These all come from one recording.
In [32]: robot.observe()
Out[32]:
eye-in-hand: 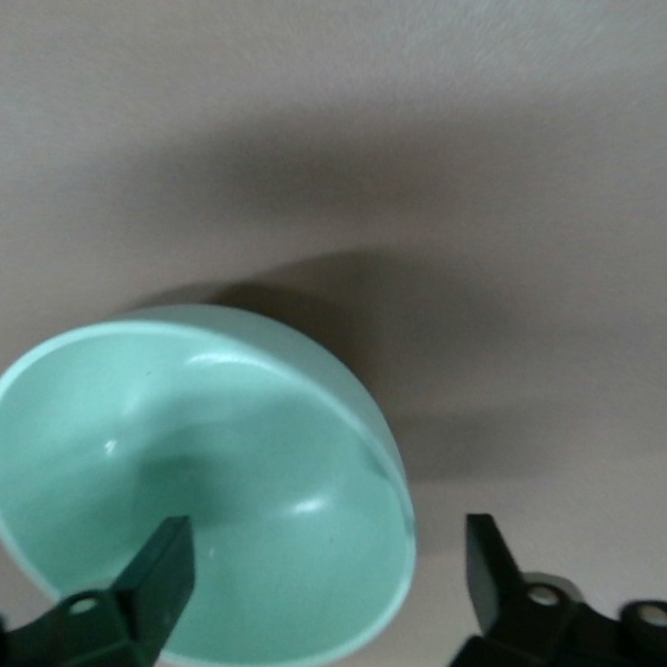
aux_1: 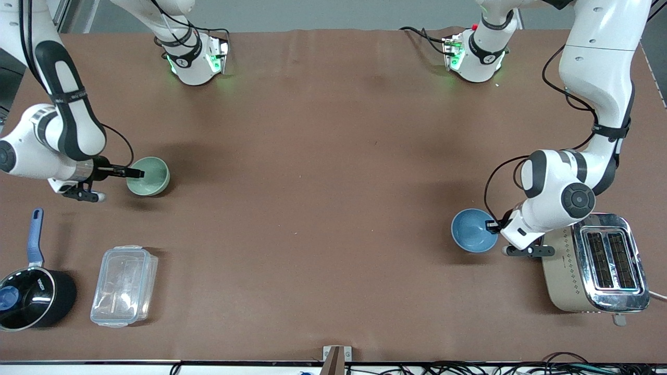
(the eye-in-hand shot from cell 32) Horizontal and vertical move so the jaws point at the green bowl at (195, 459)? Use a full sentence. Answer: To line the gripper up with the green bowl at (195, 459), it should move 55mm left and 6mm up.
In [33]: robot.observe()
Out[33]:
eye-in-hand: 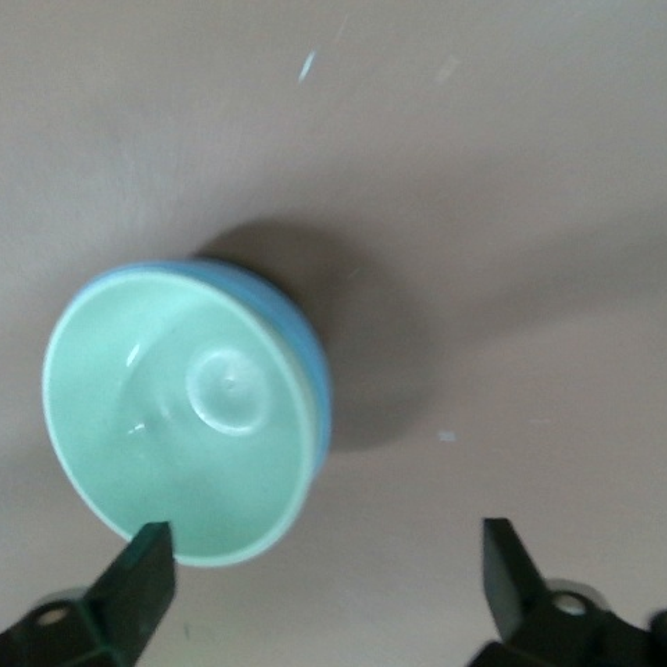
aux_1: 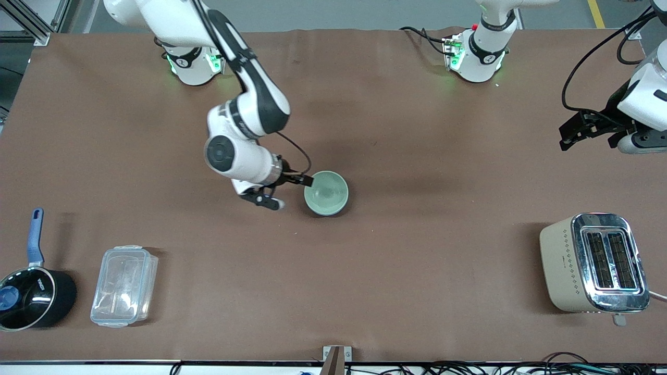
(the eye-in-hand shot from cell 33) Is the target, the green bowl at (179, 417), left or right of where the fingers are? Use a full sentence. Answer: With respect to the fingers, the green bowl at (179, 417) is located on the left.
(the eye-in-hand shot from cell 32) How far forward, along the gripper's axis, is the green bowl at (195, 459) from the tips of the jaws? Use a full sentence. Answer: The fingertips would draw even with the green bowl at (195, 459) after a forward move of 47mm.
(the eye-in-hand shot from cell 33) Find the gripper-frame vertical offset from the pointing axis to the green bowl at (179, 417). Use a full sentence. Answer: Aligning the fingers with the green bowl at (179, 417), as seen in the wrist camera, takes a vertical move of 4mm up.
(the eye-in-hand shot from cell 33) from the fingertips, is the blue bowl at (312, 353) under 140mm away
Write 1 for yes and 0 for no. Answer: 1
